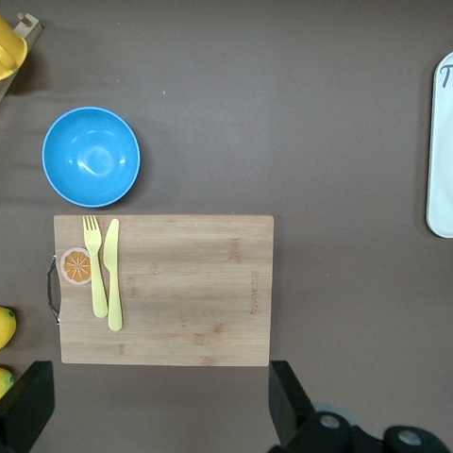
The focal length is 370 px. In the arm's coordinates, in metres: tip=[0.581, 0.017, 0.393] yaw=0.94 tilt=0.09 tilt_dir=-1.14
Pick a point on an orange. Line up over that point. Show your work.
Orange: pixel (75, 259)
Where the gripper would land: (189, 229)
Offset right in the image ≈ -0.170 m
Offset up in the image ≈ -0.041 m
Image right, in the arm's axes = (cos(yaw), sin(yaw)) = (cos(0.94), sin(0.94)) = (0.590, 0.808)
Image up, in the arm's axes = (-sin(yaw), cos(yaw)) = (-0.808, 0.590)
Move = offset right × image right + offset up × image up = -0.170 × (0.590, 0.808) + (-0.041) × (-0.808, 0.590) = (-0.067, -0.162) m
Goal = tip + move = (0.581, 0.017) + (-0.067, -0.162) = (0.514, -0.145) m
Length of the move = √((-0.067)² + (-0.162)²) = 0.175 m
Already lined up (within 0.02 m)? 0.175 ≥ 0.02, so no
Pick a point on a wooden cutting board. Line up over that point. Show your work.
Wooden cutting board: pixel (195, 273)
Where the gripper would land: (189, 229)
Offset right in the image ≈ 0.008 m
Offset up in the image ≈ -0.066 m
Image right, in the arm's axes = (cos(yaw), sin(yaw)) = (cos(0.94), sin(0.94)) = (0.590, 0.808)
Image up, in the arm's axes = (-sin(yaw), cos(yaw)) = (-0.808, 0.590)
Move = offset right × image right + offset up × image up = 0.008 × (0.590, 0.808) + (-0.066) × (-0.808, 0.590) = (0.058, -0.032) m
Goal = tip + move = (0.581, 0.017) + (0.058, -0.032) = (0.639, -0.015) m
Length of the move = √(0.058² + (-0.032)²) = 0.066 m
Already lined up (within 0.02 m)? 0.066 ≥ 0.02, so no
